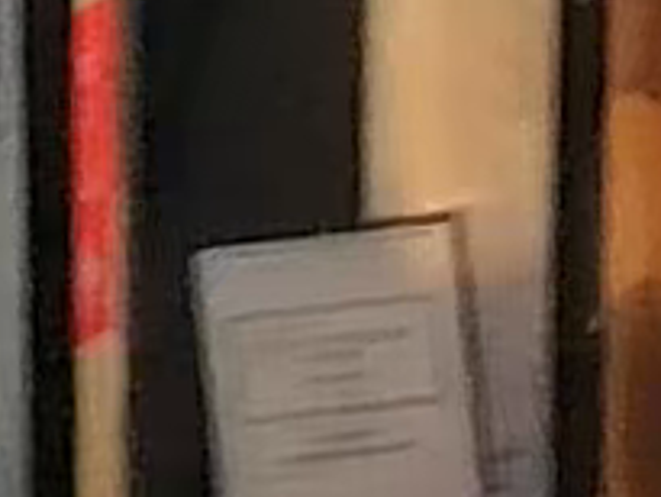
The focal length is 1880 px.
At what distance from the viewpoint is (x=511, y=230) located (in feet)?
1.717

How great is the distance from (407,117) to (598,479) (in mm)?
114

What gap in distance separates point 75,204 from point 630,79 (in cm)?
16.0

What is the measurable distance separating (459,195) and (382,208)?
0.072 ft

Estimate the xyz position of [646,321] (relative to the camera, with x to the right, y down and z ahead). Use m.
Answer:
(0.089, 0.020, 0.523)

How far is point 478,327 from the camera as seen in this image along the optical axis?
1.702ft

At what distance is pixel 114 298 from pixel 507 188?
4.43 inches

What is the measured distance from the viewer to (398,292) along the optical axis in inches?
20.52

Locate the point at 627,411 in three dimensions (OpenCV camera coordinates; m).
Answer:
(0.083, 0.046, 0.521)

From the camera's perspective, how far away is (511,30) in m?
0.527

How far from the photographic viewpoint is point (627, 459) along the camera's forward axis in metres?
0.521

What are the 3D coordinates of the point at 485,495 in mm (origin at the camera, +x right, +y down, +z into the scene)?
(43, 68, 518)

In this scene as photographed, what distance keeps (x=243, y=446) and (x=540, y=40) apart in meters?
0.140

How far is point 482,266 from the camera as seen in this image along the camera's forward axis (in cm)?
52.1

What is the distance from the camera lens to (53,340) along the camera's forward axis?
1.717ft

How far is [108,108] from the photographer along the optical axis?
52.6cm

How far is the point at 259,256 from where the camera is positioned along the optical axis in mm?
524

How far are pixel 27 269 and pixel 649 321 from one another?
17.3cm
